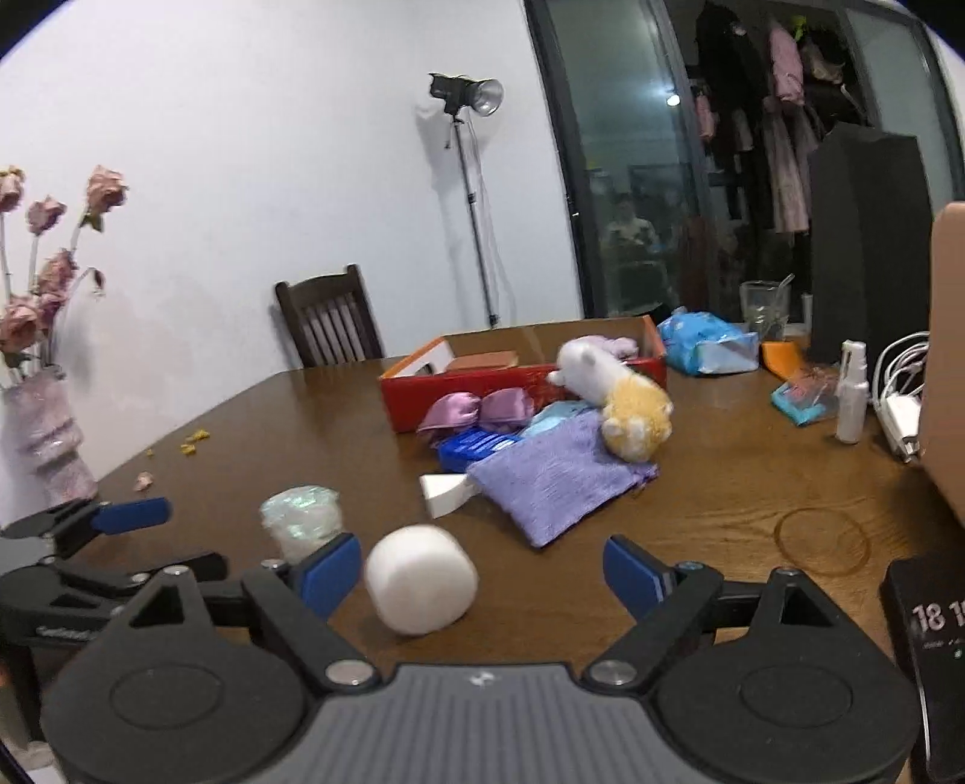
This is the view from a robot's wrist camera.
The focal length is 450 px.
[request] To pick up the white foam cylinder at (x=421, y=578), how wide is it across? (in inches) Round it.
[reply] 2 inches
